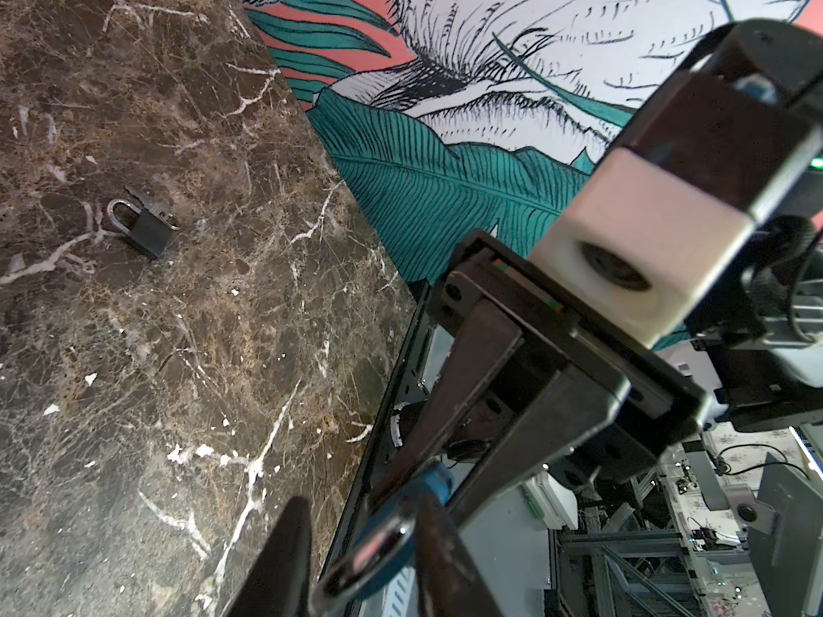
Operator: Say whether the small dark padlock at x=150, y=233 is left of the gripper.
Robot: Yes.
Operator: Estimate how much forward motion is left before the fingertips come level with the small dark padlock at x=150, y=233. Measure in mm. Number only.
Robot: 265
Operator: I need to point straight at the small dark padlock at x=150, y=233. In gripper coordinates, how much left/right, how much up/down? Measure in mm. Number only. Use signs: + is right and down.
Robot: -165, 40
